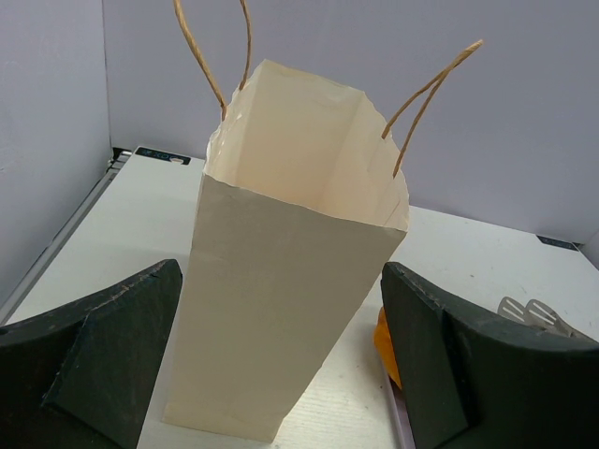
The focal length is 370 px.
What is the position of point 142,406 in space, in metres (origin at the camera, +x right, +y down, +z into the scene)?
(-0.047, 0.056, 0.114)

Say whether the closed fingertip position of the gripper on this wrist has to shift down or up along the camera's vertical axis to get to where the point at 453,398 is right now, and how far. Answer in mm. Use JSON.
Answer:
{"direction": "down", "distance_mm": 22}

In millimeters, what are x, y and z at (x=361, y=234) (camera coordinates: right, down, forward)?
(39, 3, 208)

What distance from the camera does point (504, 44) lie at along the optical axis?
66.1cm

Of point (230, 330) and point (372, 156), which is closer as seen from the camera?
point (230, 330)

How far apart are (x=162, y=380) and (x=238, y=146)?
0.29 metres

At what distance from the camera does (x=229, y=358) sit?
11.65 inches

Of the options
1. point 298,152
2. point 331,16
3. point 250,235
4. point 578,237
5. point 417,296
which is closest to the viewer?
point 417,296

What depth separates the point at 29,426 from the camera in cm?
6.8

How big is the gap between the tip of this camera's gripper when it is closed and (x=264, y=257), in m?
0.08

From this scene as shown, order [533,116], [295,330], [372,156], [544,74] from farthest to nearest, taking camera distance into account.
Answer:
[533,116]
[544,74]
[372,156]
[295,330]

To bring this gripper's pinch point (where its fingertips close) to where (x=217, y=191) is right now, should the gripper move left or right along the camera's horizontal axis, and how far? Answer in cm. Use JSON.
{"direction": "left", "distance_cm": 3.5}

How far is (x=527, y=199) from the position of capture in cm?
87.1

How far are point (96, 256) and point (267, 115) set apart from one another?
323 mm

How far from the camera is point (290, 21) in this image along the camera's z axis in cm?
63.8

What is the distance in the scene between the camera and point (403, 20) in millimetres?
637

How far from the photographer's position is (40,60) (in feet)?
1.53

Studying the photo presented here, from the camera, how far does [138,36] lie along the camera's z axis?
648 millimetres

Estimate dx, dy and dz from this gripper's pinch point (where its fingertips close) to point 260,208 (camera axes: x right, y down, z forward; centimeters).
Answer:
(-1.2, -2.8, 5.1)

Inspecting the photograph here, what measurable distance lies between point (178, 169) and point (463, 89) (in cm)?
58.9

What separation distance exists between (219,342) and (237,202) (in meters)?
0.14

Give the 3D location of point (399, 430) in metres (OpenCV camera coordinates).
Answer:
(0.128, 0.243, 0.438)

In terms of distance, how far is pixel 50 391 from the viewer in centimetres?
7.0

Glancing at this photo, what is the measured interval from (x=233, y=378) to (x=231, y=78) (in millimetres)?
569

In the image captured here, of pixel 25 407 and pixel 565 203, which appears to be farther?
pixel 565 203

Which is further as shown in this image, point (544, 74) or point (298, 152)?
point (544, 74)

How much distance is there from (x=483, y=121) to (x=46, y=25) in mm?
765
